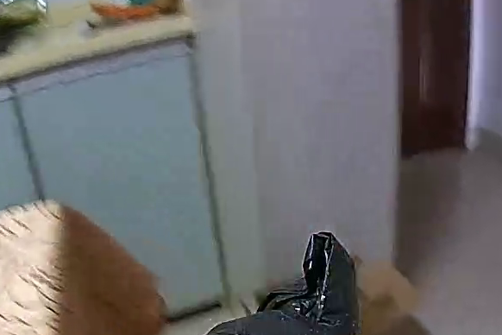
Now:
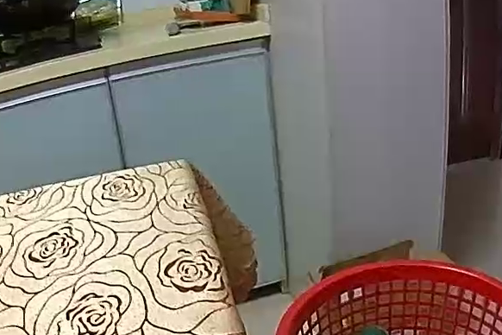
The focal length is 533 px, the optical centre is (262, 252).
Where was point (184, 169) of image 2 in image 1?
[54, 218]
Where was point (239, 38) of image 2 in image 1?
[155, 36]
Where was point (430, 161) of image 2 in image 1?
[373, 162]
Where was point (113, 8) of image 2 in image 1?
[33, 4]
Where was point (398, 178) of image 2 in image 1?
[340, 188]
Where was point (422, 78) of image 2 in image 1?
[366, 74]
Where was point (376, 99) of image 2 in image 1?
[311, 101]
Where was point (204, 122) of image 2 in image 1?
[123, 130]
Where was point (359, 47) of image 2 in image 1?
[289, 41]
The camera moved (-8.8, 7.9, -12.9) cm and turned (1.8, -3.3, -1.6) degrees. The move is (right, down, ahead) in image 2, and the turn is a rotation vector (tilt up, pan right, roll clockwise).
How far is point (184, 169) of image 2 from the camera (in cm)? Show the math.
In image 1: (54, 218)
Lens distortion: too large to triangulate
Depth ≈ 66.4 cm
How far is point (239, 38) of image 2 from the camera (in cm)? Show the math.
In image 1: (155, 36)
Lens distortion: too large to triangulate
Depth ≈ 116.5 cm
